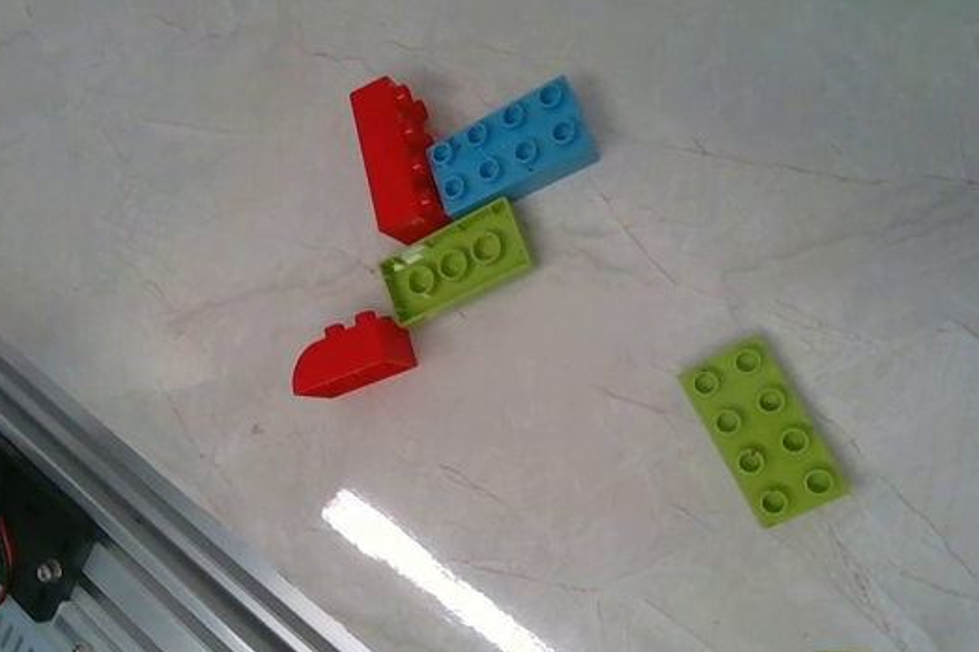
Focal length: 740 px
If you scatter-plot the objects' pixel coordinates on matplotlib's default y-up axes without inverting them, which of the small lime brick seen at (458,268) or the flat lime brick seen at (766,432) is plotted lower?

The small lime brick.

Calling sorted(objects, key=lambda o: o.y) on pixel coordinates with y pointing down, which is first, the flat lime brick seen at (766,432) or the small lime brick seen at (458,268)?

The small lime brick.

Turn this picture upside down. Is the flat lime brick seen at (766,432) then on the right or left of the small lime brick seen at (458,268)?

Left.

If the photo were cut along a vertical line running between the flat lime brick seen at (766,432) and the blue brick seen at (512,148), which piece would hold the flat lime brick seen at (766,432), the left or right one?

Right.

